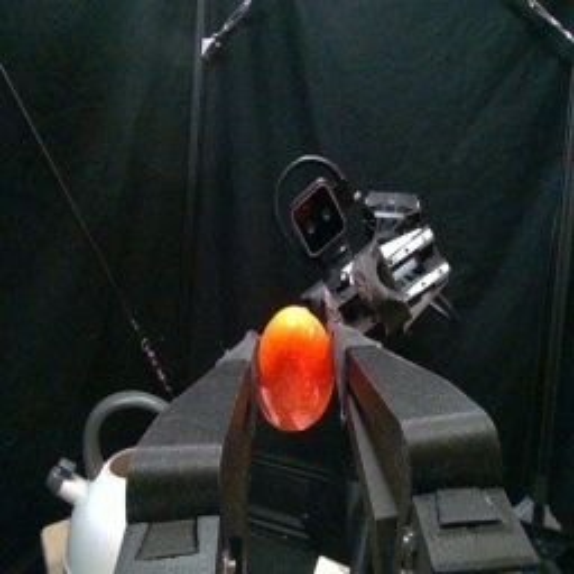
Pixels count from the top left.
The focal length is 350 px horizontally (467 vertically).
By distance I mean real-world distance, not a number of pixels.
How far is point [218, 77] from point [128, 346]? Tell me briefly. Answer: The distance separating point [218, 77] and point [128, 346] is roughly 44.3 cm.
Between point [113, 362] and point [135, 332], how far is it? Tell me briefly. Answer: From point [135, 332] to point [113, 362] it is 5.6 cm.
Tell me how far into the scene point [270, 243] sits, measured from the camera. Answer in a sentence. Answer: In this image, the depth of point [270, 243] is roughly 71.9 cm.
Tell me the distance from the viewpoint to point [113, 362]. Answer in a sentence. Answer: From the viewpoint of this photo, point [113, 362] is 60.4 cm away.
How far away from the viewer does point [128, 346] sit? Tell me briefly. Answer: Point [128, 346] lies at roughly 63.0 cm from the camera.
